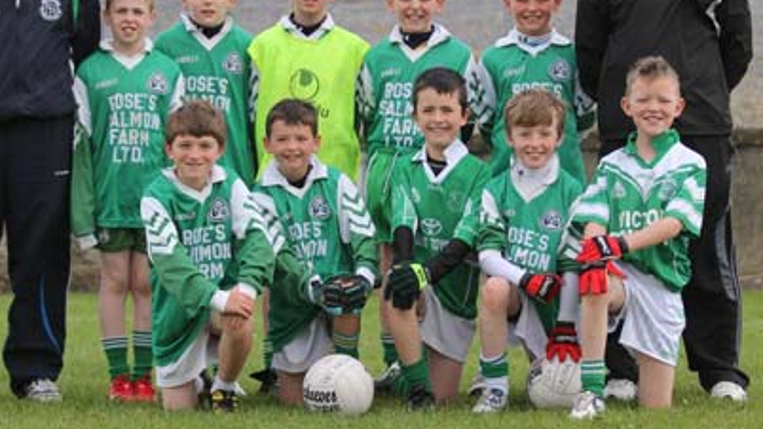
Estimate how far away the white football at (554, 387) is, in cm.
833.6
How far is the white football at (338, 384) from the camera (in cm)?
835.2
